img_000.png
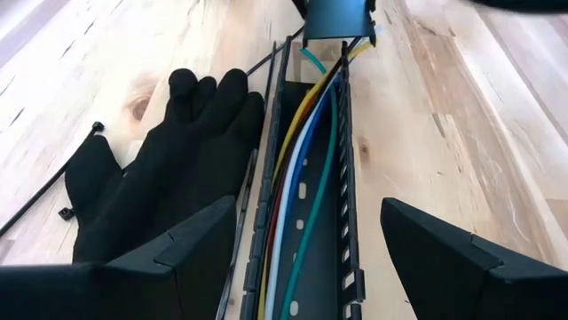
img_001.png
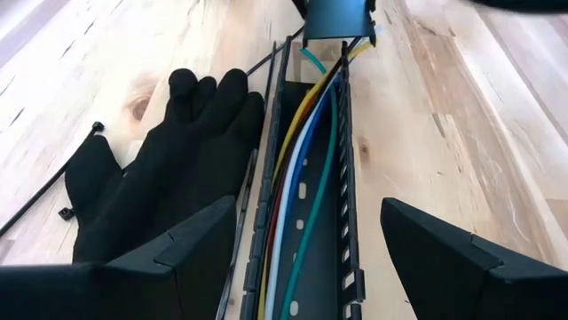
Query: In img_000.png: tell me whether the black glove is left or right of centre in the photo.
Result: Left
